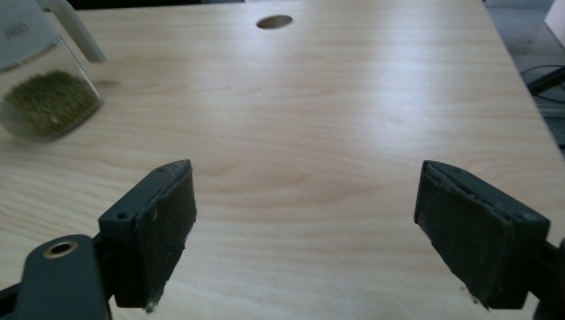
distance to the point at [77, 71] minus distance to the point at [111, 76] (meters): -0.066
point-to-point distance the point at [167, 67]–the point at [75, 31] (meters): 0.089
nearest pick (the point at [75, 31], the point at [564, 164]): point at [564, 164]
